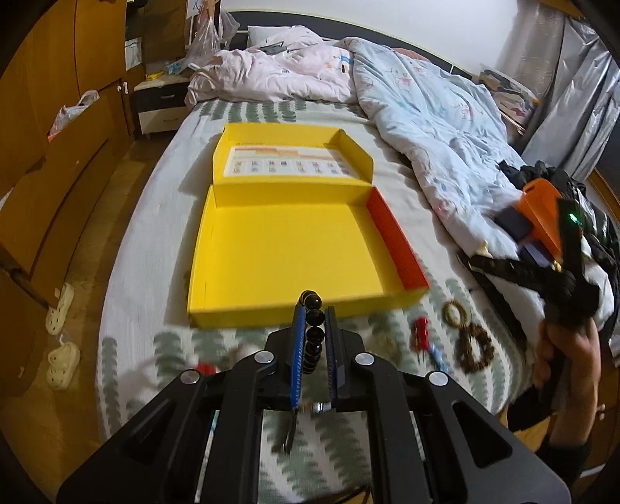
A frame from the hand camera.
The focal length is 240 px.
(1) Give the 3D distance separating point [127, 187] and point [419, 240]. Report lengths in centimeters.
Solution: I get 139.9 cm.
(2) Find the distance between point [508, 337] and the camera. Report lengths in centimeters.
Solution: It's roughly 36.7 cm from the lens.
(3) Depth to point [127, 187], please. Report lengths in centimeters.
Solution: I'd say 100.5 cm.
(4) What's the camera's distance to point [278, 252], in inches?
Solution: Around 15.5 in.
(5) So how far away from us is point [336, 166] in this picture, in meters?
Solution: It's about 0.524 m away.
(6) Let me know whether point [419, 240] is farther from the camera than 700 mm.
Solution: Nope
